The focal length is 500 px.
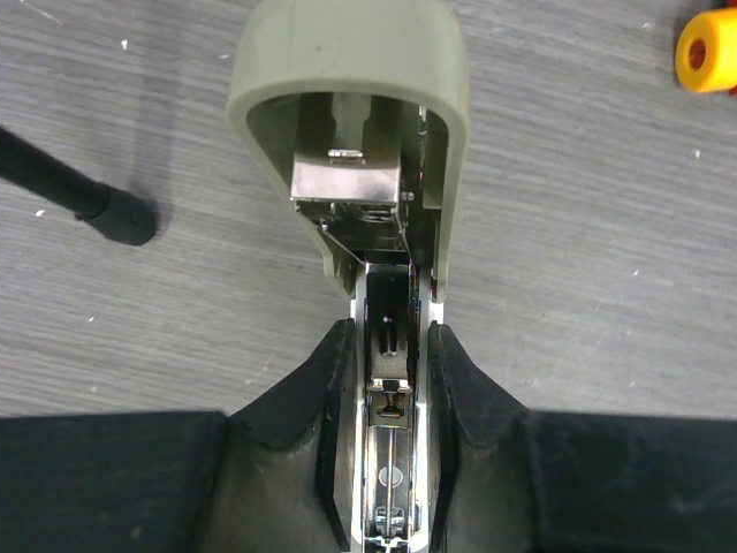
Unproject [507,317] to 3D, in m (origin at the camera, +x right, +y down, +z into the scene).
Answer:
(0.058, 0.017, 0.205)

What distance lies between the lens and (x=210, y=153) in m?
0.195

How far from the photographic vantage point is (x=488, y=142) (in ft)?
0.631

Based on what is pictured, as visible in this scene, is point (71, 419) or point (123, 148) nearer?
point (71, 419)

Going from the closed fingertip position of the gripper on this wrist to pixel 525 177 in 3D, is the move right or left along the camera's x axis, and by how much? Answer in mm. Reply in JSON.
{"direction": "right", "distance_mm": 57}

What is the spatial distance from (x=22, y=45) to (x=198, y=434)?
0.693 ft

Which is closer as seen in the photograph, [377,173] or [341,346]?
[377,173]

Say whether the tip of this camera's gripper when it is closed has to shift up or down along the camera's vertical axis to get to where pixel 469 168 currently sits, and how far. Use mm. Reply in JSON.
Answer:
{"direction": "up", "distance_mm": 61}

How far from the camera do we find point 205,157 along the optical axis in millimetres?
195

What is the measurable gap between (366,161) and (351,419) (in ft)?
0.263

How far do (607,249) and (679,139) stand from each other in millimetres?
51

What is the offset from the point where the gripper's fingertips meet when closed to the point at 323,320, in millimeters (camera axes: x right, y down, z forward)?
(-24, -1, 57)

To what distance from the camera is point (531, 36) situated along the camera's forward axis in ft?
0.607

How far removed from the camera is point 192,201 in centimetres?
19.8

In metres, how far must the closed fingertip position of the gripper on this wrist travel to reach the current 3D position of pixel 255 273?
0.077

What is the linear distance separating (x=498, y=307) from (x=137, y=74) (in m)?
0.166

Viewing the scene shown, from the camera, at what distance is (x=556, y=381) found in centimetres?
21.0

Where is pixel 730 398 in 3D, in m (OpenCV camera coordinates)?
(0.161, 0.054, 0.210)

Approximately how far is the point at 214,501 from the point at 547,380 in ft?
0.623

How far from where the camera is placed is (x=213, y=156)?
19.5 cm

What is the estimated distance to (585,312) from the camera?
204 millimetres

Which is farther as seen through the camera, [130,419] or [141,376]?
[141,376]

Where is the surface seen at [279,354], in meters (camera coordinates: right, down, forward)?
(-0.037, 0.032, 0.209)

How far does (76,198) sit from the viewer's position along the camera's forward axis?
6.42 inches

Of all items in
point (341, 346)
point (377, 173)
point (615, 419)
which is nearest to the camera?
point (615, 419)

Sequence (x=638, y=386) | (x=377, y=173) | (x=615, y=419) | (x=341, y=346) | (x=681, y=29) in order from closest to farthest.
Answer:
(x=615, y=419), (x=377, y=173), (x=341, y=346), (x=681, y=29), (x=638, y=386)

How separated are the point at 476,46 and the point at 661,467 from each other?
0.609 feet
